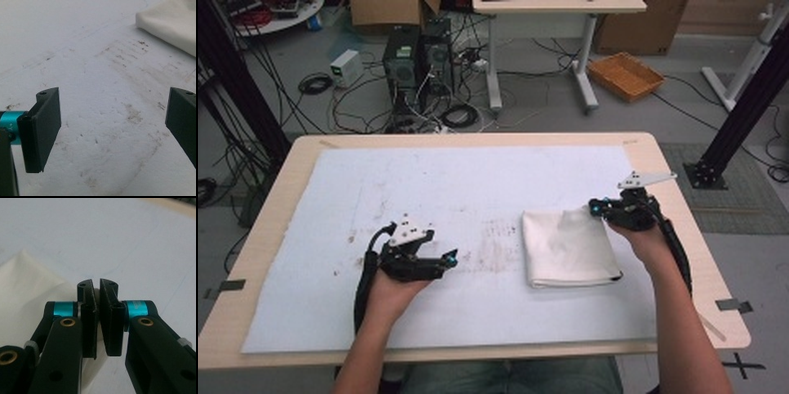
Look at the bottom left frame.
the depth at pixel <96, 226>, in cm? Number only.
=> 27.1
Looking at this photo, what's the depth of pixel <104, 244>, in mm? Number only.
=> 249
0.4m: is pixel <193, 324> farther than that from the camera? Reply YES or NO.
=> NO
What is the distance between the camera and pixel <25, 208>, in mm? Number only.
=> 296
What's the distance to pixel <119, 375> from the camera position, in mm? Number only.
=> 152
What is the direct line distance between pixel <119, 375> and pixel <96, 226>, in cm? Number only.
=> 21.0
